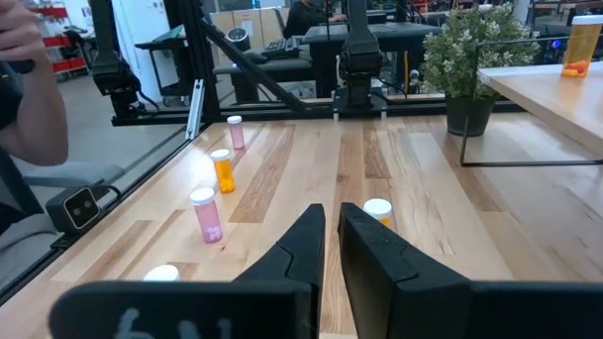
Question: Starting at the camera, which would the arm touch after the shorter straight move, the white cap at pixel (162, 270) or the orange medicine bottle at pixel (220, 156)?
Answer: the white cap

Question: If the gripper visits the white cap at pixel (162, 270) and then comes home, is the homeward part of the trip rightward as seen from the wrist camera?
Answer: yes

